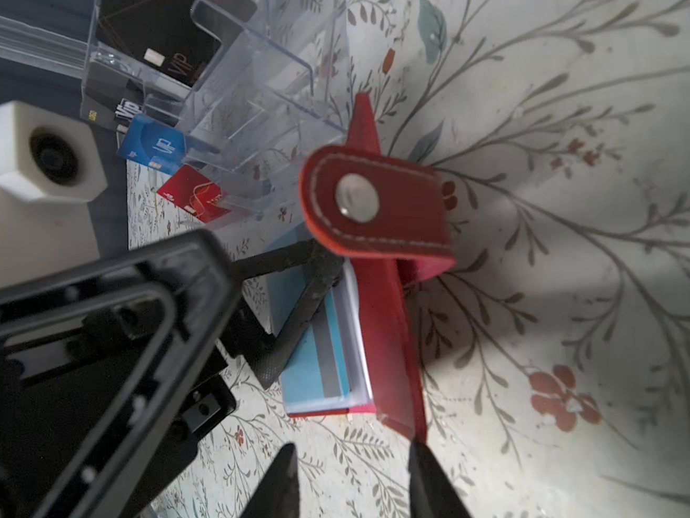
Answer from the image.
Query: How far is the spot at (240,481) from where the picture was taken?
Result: roughly 29.1 cm
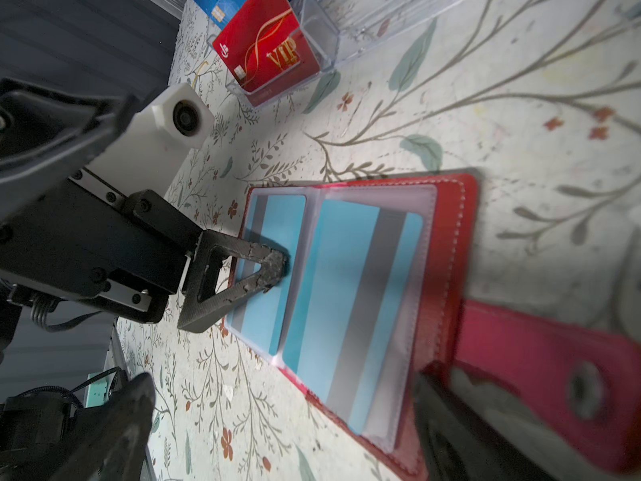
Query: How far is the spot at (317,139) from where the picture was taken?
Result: roughly 17.0 cm
